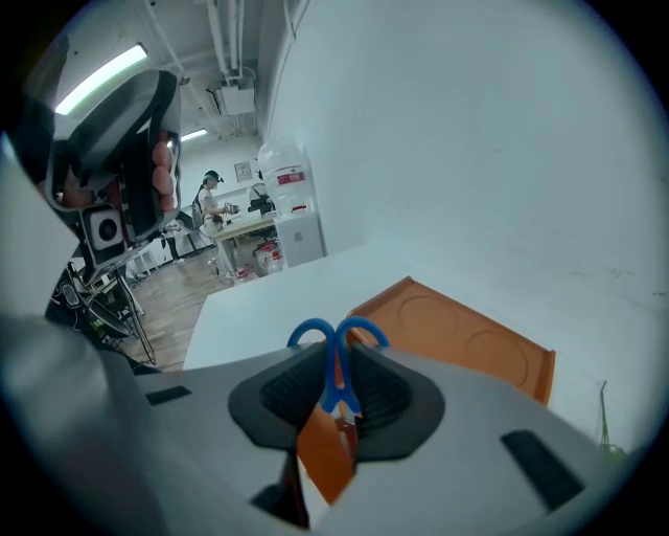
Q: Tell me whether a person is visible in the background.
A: Yes, someone wearing a dark cap is in the background.
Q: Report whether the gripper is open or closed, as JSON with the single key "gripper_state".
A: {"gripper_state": "closed"}
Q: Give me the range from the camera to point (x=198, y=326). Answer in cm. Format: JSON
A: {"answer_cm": 30.1}
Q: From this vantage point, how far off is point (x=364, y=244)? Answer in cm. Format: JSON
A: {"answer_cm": 65.9}
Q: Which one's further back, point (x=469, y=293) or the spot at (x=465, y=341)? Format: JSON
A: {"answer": "point (x=469, y=293)"}
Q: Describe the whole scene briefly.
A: A gripper with dark pads holds blue-handled scissors near a white table, where an orange-brown tray rests beside a white wall. Behind it is a room with a wooden-looking floor, ceiling lights, a large clear water bottle and a person near a table. Part of a hand and a device are reflected or visible at the upper left.
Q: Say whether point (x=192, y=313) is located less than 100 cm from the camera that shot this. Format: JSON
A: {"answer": false}
